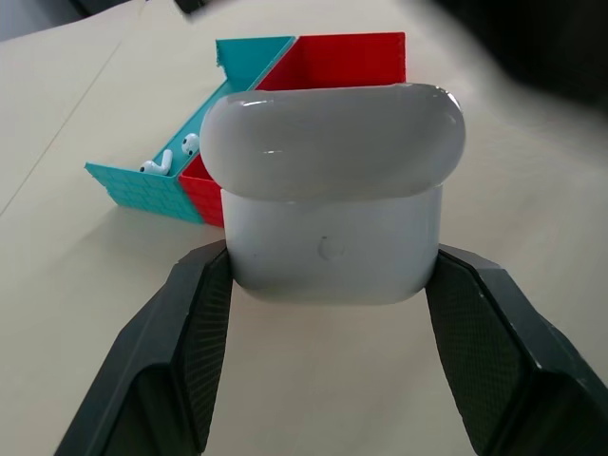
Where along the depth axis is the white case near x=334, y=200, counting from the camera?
8.1 centimetres.
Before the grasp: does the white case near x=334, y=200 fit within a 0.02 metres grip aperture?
No.
